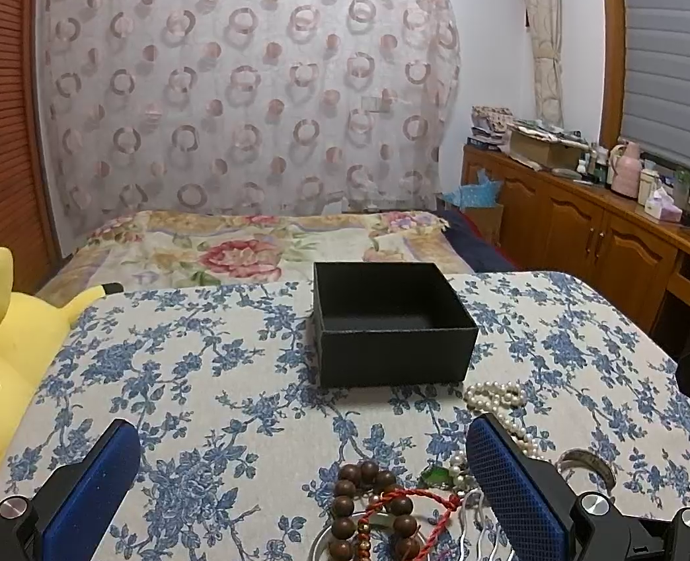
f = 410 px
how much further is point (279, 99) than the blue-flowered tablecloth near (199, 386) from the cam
Approximately 1.67 m
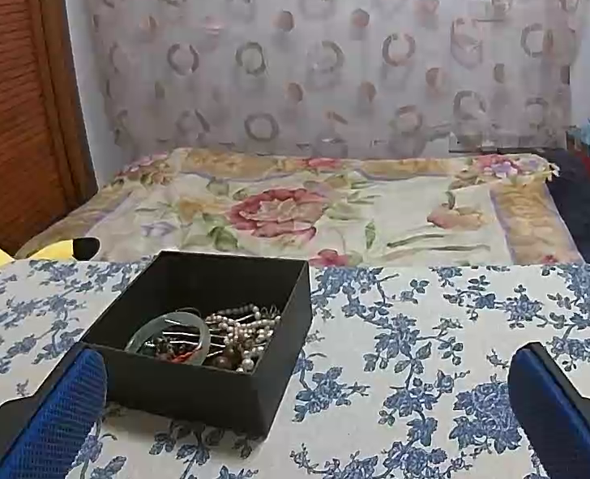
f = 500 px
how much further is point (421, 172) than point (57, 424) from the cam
Approximately 1.32 m
